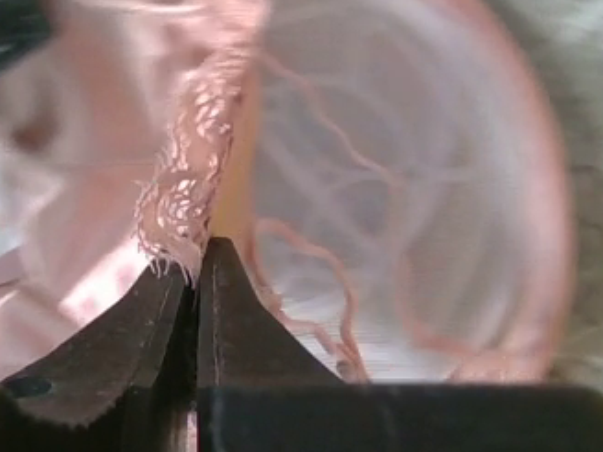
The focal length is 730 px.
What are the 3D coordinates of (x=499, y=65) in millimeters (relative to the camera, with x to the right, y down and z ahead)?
(57, -47, 213)

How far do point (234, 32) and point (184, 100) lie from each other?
0.051 feet

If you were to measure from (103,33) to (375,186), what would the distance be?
0.125 meters

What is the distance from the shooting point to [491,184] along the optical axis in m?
0.225

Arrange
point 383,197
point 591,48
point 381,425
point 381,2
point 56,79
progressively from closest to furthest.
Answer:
point 381,425
point 56,79
point 591,48
point 381,2
point 383,197

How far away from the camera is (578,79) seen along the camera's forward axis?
20.9 cm

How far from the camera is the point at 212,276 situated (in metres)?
0.117

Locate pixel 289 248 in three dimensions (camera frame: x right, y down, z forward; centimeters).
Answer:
(-0.5, 0.8, 26.9)

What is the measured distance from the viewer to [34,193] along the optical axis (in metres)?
0.168

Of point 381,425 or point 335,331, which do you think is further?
point 335,331

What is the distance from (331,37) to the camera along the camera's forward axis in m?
0.239

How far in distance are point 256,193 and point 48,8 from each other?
0.453 feet

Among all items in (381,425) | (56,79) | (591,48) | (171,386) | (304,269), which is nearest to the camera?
(381,425)

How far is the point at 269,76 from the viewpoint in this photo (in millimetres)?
254

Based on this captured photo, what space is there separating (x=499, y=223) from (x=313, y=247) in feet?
0.226

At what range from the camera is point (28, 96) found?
0.157 m

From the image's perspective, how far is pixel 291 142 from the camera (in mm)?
260

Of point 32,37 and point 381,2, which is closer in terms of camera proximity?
point 32,37

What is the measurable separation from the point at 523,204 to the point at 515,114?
0.027m

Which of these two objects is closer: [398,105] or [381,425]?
[381,425]

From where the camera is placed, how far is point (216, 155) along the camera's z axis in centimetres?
13.2

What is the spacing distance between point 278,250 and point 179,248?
0.141 m

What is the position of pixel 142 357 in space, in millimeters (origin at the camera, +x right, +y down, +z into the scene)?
(-19, 15, 84)
